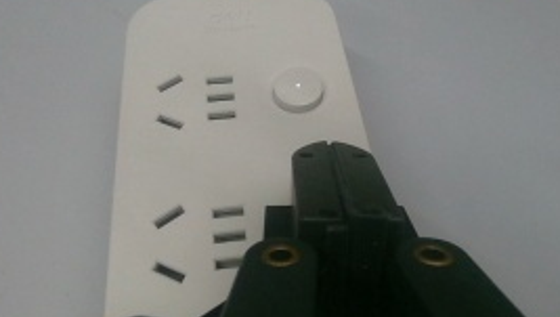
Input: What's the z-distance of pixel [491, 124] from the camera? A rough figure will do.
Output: 6 inches
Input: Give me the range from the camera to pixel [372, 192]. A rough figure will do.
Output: 3 inches
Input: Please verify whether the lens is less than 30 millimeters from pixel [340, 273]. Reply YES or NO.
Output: NO
